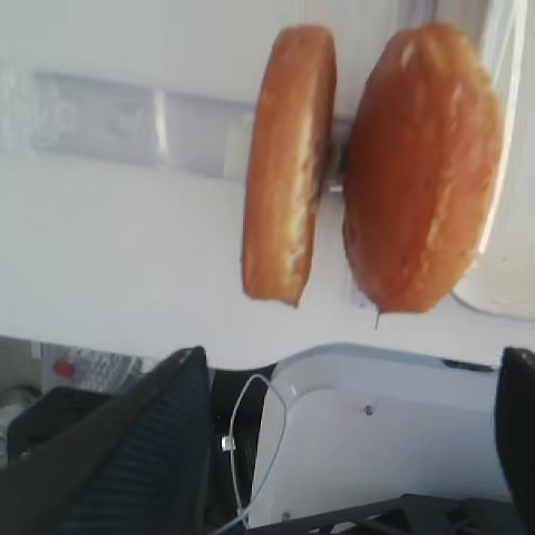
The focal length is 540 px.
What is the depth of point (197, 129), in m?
0.24
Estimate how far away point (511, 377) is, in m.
0.11
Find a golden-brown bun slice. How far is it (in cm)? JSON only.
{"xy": [295, 103], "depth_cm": 15.0}
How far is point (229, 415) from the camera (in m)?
0.60
